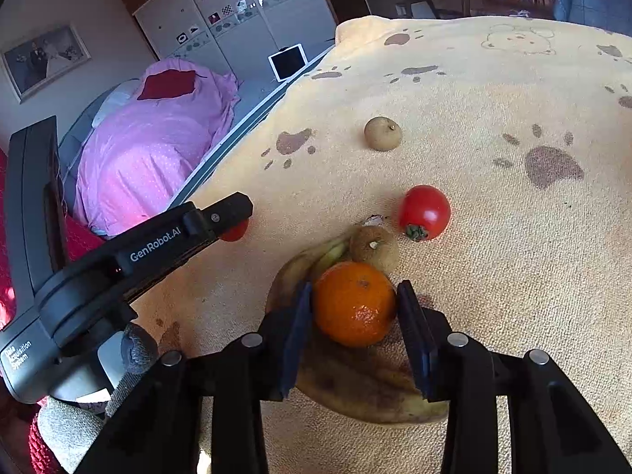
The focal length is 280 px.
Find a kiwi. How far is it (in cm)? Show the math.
Position in the image: (383, 135)
Endpoints: (364, 133), (401, 133)
Size in the image = 401 - 364 = 37 px
Physical size ≈ 2.8 cm
Distance = focal length · physical size / size in the image = 280 · 2.8 / 37 = 21.2 cm
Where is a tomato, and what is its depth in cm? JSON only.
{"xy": [423, 218], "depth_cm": 13.6}
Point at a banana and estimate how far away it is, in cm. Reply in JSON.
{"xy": [351, 381], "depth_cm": 9.6}
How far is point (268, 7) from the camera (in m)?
2.59
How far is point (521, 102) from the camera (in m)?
0.18
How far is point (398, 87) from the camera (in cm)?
24.5
